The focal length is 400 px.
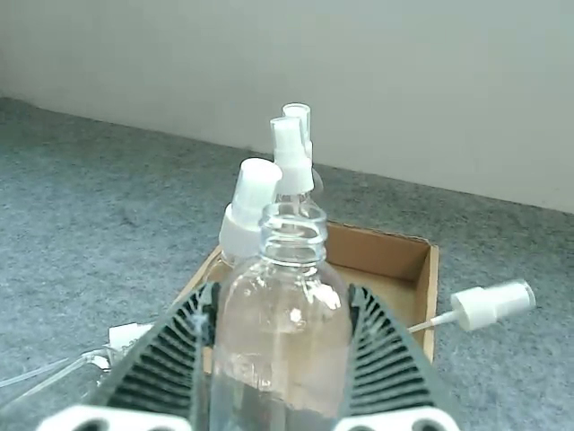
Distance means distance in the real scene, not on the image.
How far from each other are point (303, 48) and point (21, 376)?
38.2 centimetres

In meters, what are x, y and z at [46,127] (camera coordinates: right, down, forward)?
(-0.350, -0.123, 0.566)

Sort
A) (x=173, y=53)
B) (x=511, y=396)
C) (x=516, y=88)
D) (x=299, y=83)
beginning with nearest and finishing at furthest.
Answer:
(x=511, y=396), (x=516, y=88), (x=299, y=83), (x=173, y=53)

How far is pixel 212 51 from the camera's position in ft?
1.574

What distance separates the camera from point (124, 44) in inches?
20.39

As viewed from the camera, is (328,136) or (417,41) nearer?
(417,41)

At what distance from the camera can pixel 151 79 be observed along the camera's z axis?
53.1 cm

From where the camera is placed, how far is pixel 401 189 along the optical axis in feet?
1.481

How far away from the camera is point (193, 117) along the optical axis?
0.537m

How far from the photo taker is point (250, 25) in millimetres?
446

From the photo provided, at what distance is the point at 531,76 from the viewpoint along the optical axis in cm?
37.4

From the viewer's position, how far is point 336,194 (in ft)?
1.445

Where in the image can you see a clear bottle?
(282,337)

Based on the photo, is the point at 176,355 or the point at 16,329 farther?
the point at 16,329

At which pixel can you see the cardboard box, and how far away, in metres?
(430, 270), 0.277 metres

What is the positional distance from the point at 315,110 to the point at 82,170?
0.278 meters

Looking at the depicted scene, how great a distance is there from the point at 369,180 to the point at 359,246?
0.161 m

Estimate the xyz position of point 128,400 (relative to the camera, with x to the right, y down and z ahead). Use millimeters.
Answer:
(-32, 35, 77)

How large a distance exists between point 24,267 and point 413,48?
0.401 metres
